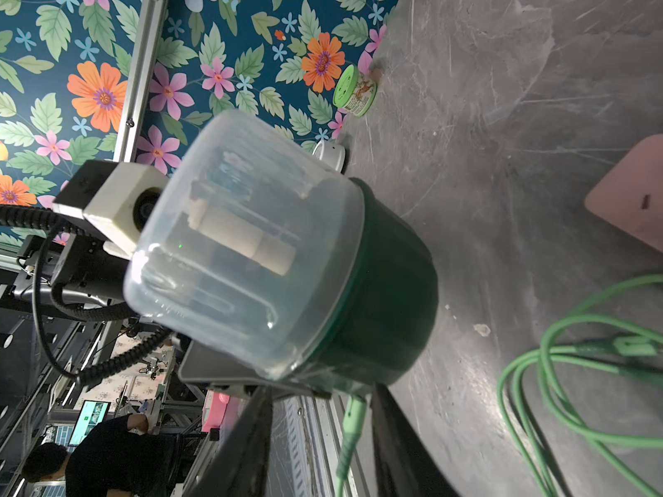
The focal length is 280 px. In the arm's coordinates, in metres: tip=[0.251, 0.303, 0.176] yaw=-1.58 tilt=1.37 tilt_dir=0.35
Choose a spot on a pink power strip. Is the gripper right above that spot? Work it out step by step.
Pink power strip: pixel (635, 201)
Spot straight below the gripper: (563, 440)
Gap right in the image ≈ 0.092 m
Gap up in the image ≈ 0.094 m
Image right, in the arm's axes = (cos(yaw), sin(yaw)) = (cos(-1.58), sin(-1.58)) = (-0.009, -1.000)
Image up, in the arm's axes = (-sin(yaw), cos(yaw)) = (1.000, -0.009)
Move = gap right × image right + gap up × image up = 0.092 × (-0.009, -1.000) + 0.094 × (1.000, -0.009) = (0.093, -0.093) m
Target = tip + move = (0.251, 0.303) + (0.093, -0.093) = (0.344, 0.210) m
Length of the move = √(0.093² + (-0.093)²) = 0.132 m
Lined up (within 0.02 m)? 0.132 ≥ 0.02, so no
